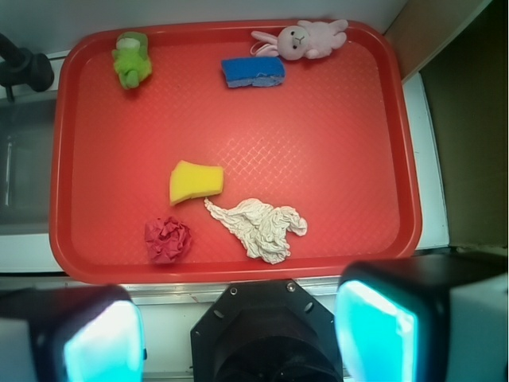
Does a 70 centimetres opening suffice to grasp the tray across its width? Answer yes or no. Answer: Yes.
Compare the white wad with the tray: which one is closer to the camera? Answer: white wad
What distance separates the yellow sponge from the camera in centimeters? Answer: 26.6
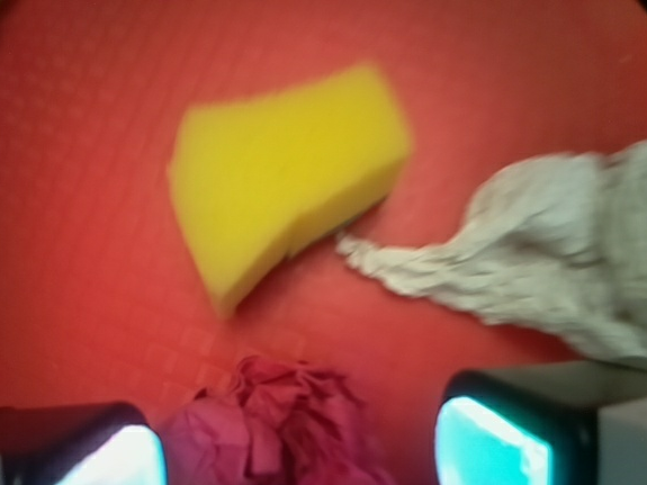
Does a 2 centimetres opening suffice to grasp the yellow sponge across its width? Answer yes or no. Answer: No.
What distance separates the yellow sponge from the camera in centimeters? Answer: 7.7
